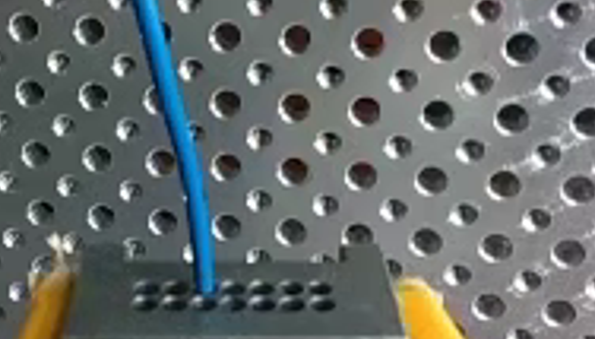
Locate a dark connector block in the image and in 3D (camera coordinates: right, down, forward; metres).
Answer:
[235,327], at (-0.007, 0.019, 0.113)

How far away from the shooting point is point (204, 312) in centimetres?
11.5

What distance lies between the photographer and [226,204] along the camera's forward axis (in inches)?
11.45

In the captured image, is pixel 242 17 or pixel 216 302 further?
pixel 242 17

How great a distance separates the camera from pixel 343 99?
0.274m

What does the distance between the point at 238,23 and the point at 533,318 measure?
12.6 centimetres

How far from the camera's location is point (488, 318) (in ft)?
0.976

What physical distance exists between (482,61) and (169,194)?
0.101 metres

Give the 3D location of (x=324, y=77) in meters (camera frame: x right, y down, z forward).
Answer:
(0.008, -0.026, 0.274)

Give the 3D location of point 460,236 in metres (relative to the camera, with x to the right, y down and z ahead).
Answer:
(0.048, 0.020, 0.287)

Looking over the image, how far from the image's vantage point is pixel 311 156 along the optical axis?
28.2 centimetres

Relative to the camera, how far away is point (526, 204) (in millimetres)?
281

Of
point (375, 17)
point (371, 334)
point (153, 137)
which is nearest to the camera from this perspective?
point (371, 334)

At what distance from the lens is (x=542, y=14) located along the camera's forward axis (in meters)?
0.259

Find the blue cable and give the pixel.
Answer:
(159,52)

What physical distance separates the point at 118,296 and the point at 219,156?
0.557 ft

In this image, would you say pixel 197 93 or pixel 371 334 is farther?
pixel 197 93

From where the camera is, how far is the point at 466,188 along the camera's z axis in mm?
281

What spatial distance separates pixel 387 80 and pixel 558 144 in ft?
0.166
